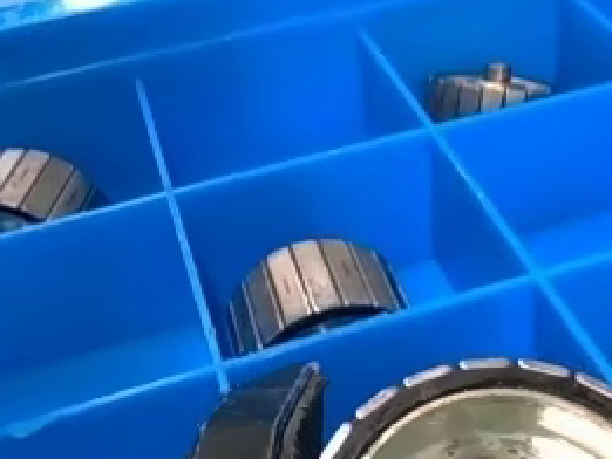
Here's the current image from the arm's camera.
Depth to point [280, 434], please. Roughly 84 millimeters
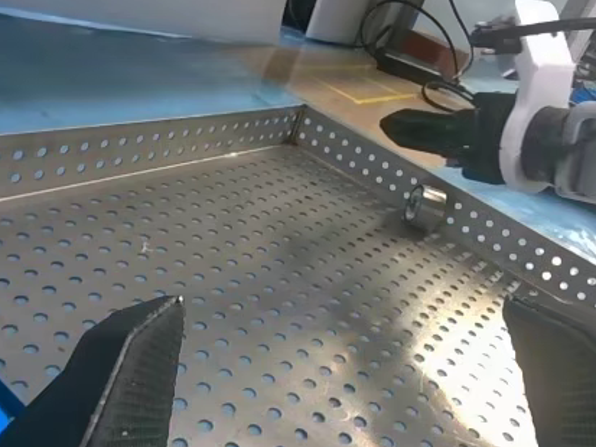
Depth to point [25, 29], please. Roughly 567 millimeters
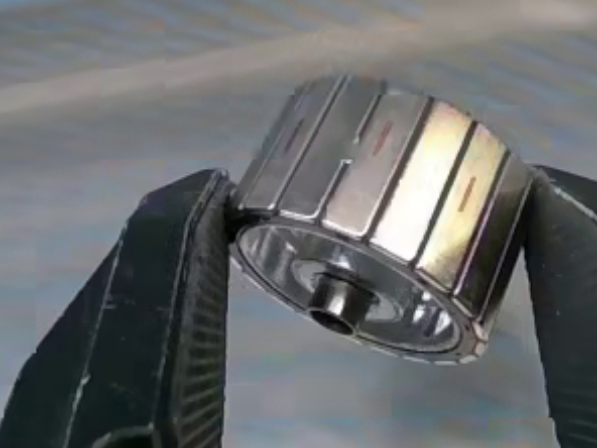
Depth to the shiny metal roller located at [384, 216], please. Roughly 88 millimeters
